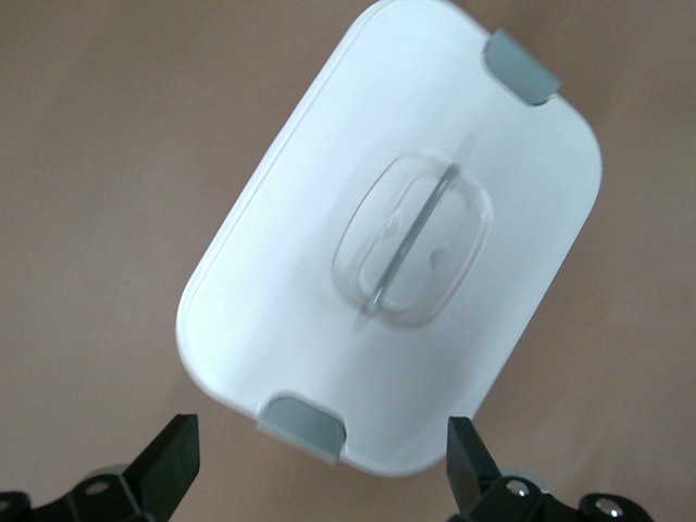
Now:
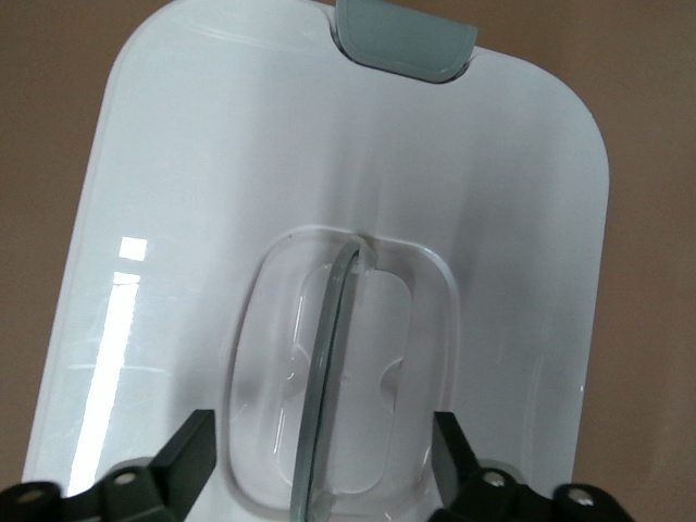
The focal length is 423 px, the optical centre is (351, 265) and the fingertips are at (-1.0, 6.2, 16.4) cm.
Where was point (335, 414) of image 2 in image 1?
[400, 260]
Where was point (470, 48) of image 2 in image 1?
[551, 92]
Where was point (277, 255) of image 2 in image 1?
[406, 157]
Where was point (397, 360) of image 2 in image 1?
[443, 246]
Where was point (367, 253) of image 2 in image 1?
[453, 180]
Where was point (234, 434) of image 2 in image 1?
[343, 246]
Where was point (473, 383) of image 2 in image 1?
[479, 277]
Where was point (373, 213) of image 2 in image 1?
[465, 158]
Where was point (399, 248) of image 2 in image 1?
[470, 183]
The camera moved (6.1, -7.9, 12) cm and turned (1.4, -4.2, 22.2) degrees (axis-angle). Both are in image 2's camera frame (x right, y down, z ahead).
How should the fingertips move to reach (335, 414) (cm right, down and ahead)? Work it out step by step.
Match in image 1: (400, 260)
Lens distortion: small
With the camera's turn undone = (400, 260) rotated by (-1.4, 4.2, -22.2) degrees = (427, 246)
Parallax in y = 246 − 414 = -168 px
Pixels from centre = 246 − 265 = -19 px
Depth = (focal length × move down − pixels from centre × move ahead) ÷ parallax = (423 × (-7.9) − (-19) × 12) ÷ (-168) = (-3341.7 − (-228)) ÷ (-168) = -3113.7 ÷ (-168) = 18.5 cm
Right of the camera = (x − centre x) × depth ÷ focal length = (335 − 351) × 18.5 ÷ 423 = -0.7 cm
Down from the camera = (y − centre y) × depth ÷ focal length = (414 − 265) × 18.5 ÷ 423 = 6.5 cm
From the fingertips = (right, down, depth) − fingertips = (-0.7, 6.5, 18.5) − (-1.0, 6.2, 16.4) = (0.3, 0.3, 2.1) cm
Between the fingers? no
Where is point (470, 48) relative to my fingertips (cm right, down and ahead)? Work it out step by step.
Match in image 1: (551, 92)
Lens distortion: small
With the camera's turn undone = (551, 92) rotated by (-1.4, 4.2, -22.2) degrees = (506, 29)
Parallax in x = 506 − 470 = 36 px
Pixels from centre = 506 − 351 = 155 px
Depth = (focal length × move right − pixels from centre × move ahead) ÷ parallax = (423 × 6.1 − 155 × 12) ÷ 36 = (2580.3 − 1860) ÷ 36 = 720.3 ÷ 36 = 20.0 cm
Right of the camera ≈ 5.7 cm
Down from the camera ≈ -10.4 cm
From the fingertips = (right, down, depth) − fingertips = (5.7, -10.4, 20.0) − (-1.0, 6.2, 16.4) = (6.7, -16.6, 3.6) cm
Between the fingers? no
